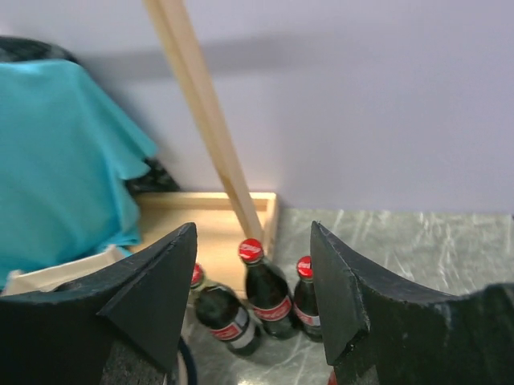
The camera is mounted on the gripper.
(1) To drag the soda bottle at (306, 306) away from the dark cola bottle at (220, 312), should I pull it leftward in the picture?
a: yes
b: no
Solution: b
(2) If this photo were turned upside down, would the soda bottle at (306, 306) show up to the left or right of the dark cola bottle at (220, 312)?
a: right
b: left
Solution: b
